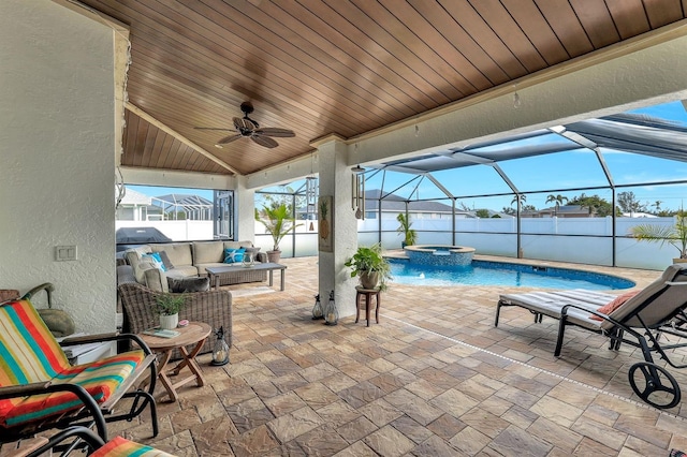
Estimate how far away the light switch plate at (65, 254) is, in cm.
252.5
